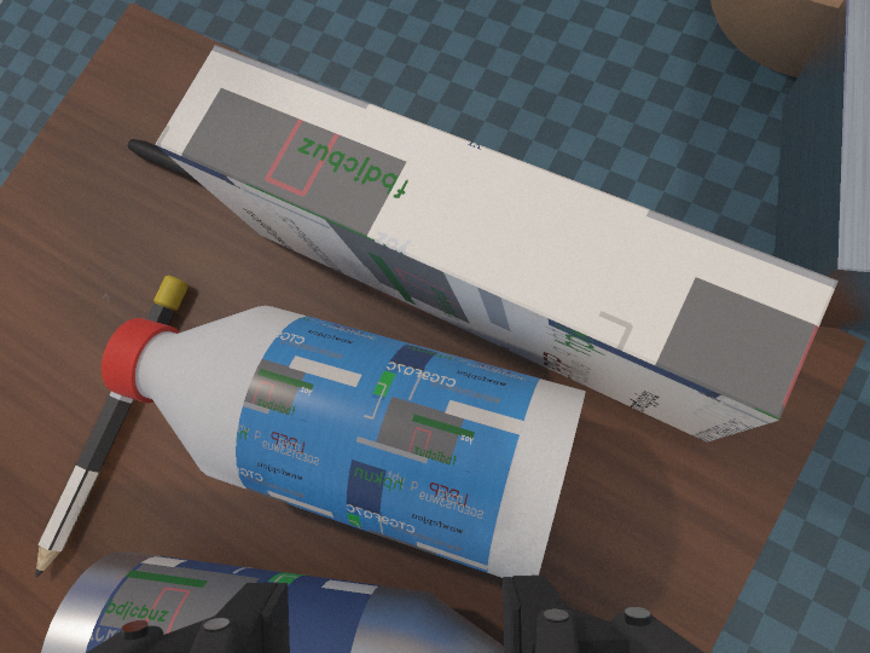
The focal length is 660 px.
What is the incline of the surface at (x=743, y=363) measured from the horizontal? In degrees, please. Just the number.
0
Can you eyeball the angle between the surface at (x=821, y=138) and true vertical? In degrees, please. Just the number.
0
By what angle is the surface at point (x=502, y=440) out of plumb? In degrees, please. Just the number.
77
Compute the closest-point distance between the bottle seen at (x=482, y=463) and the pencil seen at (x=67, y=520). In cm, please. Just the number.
1.4
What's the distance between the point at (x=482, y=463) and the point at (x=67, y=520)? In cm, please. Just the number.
18.5
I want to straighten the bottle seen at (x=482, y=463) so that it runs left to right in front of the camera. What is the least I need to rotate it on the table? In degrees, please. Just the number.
17
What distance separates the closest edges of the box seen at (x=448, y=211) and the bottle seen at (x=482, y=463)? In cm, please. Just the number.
0.7
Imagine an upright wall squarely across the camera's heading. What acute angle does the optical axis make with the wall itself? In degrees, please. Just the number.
17
